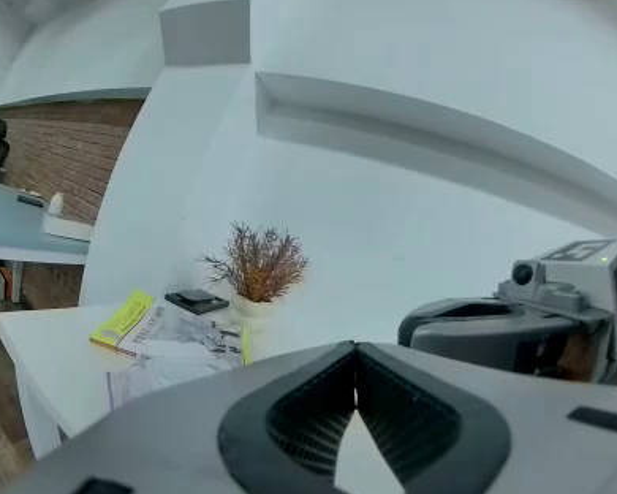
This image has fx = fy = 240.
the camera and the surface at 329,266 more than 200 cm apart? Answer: Nope.
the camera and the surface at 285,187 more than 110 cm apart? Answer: Nope.
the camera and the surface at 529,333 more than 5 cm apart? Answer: Yep.
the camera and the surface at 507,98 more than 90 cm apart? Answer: Nope.
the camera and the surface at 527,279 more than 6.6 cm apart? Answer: Yep.
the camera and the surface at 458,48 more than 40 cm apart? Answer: Yep.
